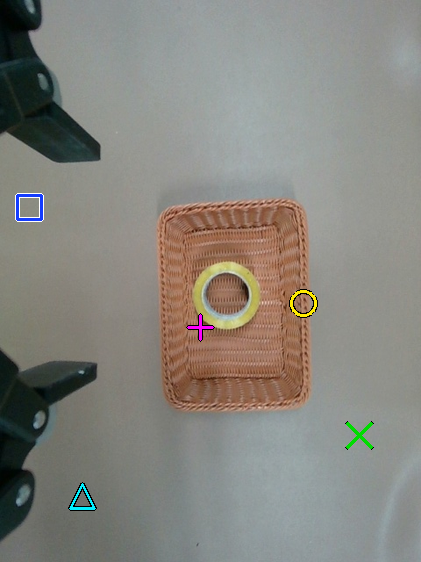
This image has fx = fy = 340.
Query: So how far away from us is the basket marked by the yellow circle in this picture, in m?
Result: 0.548 m.
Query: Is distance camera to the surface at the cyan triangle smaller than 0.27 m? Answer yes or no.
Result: No.
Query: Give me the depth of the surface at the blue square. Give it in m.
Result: 0.648 m.
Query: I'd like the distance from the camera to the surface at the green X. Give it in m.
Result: 0.613 m.
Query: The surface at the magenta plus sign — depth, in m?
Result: 0.630 m.
